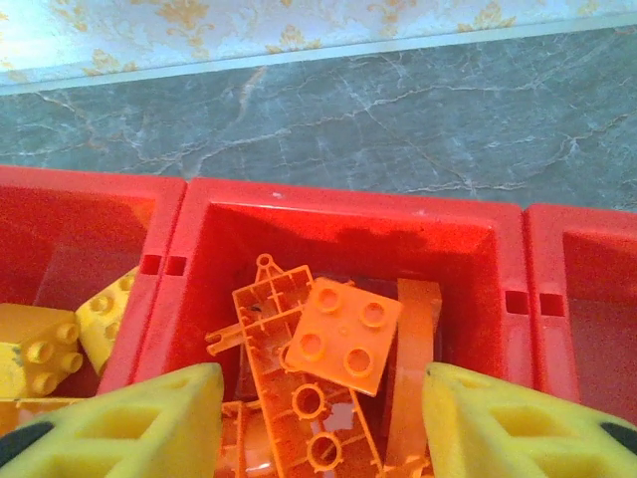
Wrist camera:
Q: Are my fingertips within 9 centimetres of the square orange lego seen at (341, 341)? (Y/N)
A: Y
